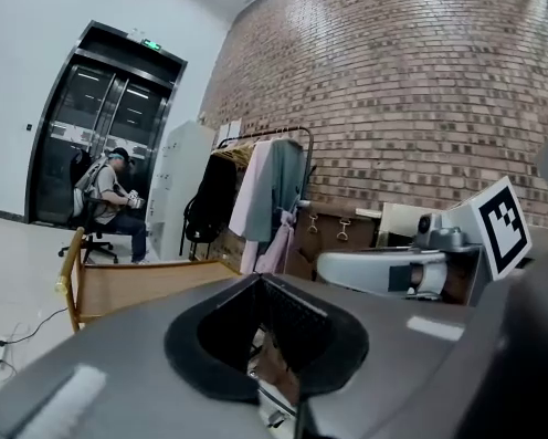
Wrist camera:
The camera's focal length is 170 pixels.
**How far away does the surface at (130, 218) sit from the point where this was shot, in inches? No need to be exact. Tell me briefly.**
The distance between the lens and the surface at (130, 218) is 58in.

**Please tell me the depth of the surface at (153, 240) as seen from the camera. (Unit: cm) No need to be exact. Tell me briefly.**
The camera is separated from the surface at (153, 240) by 215cm.

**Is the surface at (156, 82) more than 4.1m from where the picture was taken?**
No.

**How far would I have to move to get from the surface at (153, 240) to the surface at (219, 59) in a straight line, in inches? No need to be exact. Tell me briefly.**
Taking depth into account, the surface at (153, 240) and the surface at (219, 59) are 144in apart.

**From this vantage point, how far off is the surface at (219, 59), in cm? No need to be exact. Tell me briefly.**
The surface at (219, 59) appears at a camera distance of 234cm.

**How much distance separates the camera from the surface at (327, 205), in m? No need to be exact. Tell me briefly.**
From where the picture was taken, the surface at (327, 205) is about 0.53m away.

